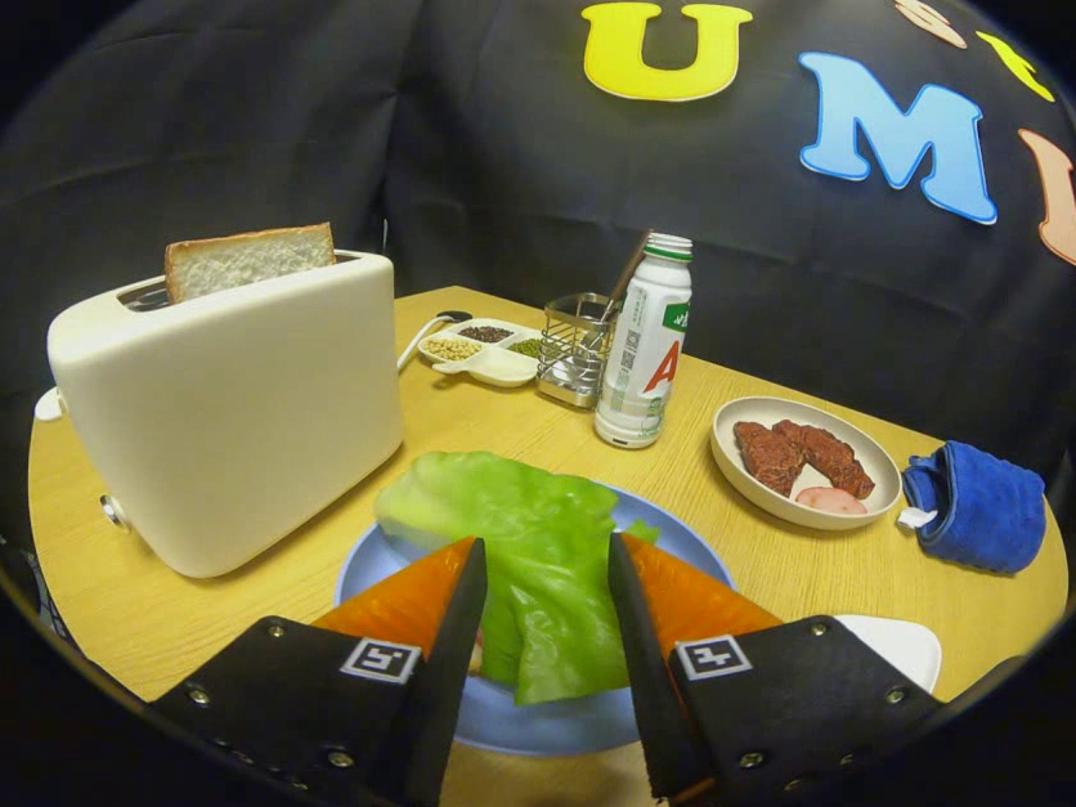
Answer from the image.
From the look of it, the small divided dish is 0.471m from the camera.
A straight line from the small divided dish seen at column 482, row 357 to the cream toaster seen at column 225, row 422 would be 0.332m long.
Between the white bottle and the cream toaster, the lens is nearest to the cream toaster.
The white bottle is approximately 0.059m in width.
